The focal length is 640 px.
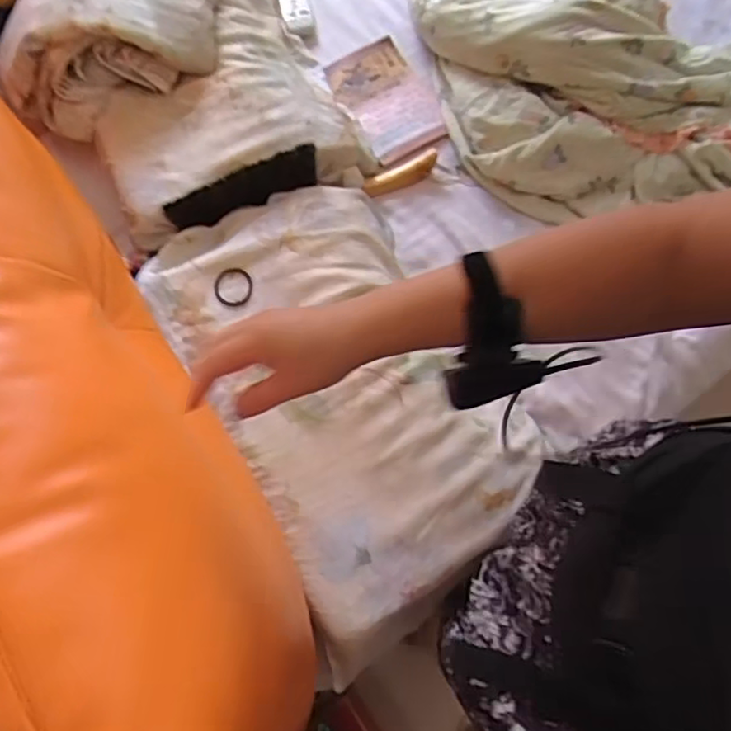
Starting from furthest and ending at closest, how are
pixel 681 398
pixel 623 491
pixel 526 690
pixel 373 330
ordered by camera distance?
pixel 681 398 → pixel 526 690 → pixel 623 491 → pixel 373 330

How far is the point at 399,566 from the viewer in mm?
750

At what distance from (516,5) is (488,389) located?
783 mm

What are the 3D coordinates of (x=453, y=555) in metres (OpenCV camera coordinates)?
(0.102, 0.222, 0.750)

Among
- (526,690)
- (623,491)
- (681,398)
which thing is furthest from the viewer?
(681,398)

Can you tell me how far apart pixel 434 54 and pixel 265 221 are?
0.46 metres

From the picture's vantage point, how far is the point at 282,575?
71.4cm

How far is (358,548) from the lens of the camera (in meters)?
0.76

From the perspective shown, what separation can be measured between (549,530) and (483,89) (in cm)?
70.1

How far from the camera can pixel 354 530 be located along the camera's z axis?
760mm

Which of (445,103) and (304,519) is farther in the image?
(445,103)

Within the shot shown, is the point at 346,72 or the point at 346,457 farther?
the point at 346,72

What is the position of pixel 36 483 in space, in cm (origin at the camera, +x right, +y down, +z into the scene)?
(-20.9, 7.5, 41.0)

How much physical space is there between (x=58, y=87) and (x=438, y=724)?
132.2cm

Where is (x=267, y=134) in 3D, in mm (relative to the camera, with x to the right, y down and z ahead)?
(-140, -331, 919)

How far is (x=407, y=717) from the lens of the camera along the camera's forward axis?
129.5cm

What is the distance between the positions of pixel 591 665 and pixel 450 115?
83.1cm

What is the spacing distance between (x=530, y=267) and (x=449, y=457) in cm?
40.5

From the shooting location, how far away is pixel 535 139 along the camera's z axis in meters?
0.96

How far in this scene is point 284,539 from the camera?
75.5cm

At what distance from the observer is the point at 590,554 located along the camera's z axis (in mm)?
472

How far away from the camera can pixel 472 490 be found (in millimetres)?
771

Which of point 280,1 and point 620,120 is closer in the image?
point 620,120
